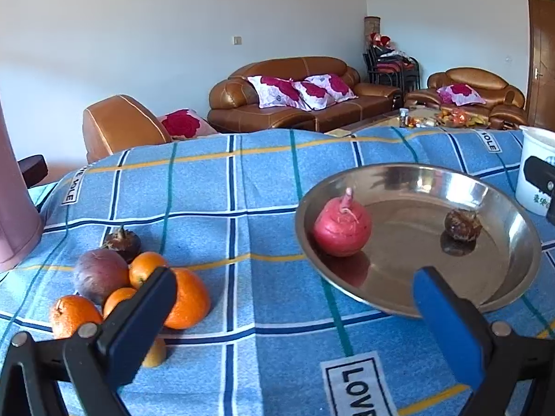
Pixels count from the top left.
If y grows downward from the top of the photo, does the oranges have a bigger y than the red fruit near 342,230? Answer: Yes.
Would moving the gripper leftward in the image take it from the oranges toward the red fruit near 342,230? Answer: No.
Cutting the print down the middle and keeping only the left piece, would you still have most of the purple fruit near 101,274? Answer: Yes.
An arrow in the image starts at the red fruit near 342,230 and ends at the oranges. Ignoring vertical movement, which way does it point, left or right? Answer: Left.
